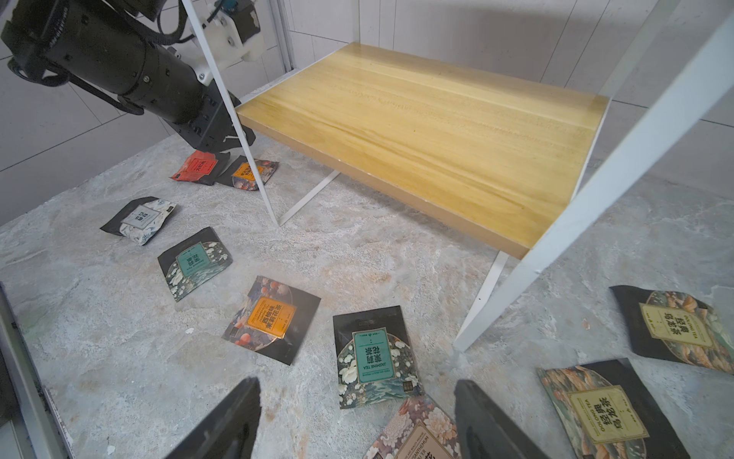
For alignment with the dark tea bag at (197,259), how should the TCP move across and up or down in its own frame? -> 0.227 meters left; 0.093 meters down
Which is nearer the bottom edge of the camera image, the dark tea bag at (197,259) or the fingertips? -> the fingertips
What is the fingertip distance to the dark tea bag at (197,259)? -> 0.353 meters
